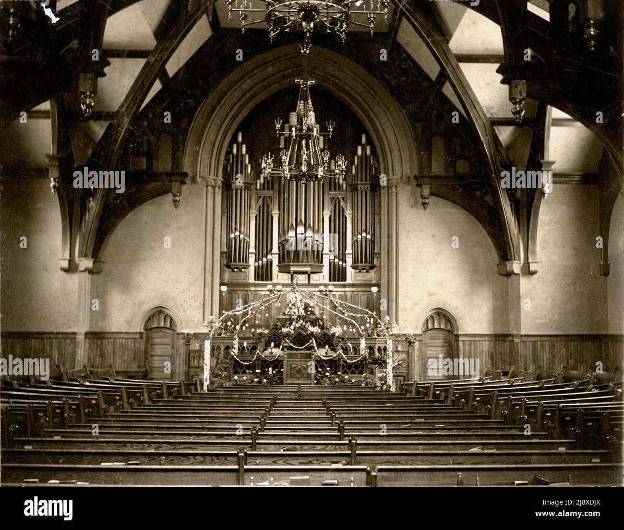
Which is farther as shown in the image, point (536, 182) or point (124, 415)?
point (536, 182)

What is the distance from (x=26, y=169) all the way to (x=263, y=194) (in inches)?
421

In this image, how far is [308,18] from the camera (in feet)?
31.9

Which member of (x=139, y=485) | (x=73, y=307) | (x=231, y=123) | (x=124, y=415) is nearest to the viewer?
(x=139, y=485)

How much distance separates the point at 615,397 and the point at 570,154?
977cm

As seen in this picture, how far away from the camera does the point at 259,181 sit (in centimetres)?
1972

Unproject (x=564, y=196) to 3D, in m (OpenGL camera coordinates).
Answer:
(6.49, 1.75, -16.53)

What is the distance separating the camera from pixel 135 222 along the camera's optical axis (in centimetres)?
1833

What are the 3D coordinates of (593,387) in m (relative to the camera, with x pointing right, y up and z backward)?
(4.61, -2.00, -10.53)

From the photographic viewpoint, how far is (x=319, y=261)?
62.8 feet

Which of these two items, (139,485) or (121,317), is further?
(121,317)

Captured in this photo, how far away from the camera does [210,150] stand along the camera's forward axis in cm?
1872

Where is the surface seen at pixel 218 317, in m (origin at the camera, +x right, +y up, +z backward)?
(-2.71, -1.53, -18.64)

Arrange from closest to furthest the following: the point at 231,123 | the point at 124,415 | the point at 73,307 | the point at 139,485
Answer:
the point at 139,485 → the point at 124,415 → the point at 73,307 → the point at 231,123

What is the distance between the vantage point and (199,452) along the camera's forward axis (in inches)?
219

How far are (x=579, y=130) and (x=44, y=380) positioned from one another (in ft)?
43.8

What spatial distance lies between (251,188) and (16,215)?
10.1 meters

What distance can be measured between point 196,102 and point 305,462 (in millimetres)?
14803

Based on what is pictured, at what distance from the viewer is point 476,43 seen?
50.9 feet

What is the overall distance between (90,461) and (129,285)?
12976 millimetres

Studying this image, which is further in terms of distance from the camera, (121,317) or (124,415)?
(121,317)

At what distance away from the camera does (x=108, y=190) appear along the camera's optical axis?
1706 cm

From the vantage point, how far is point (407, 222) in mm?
18688
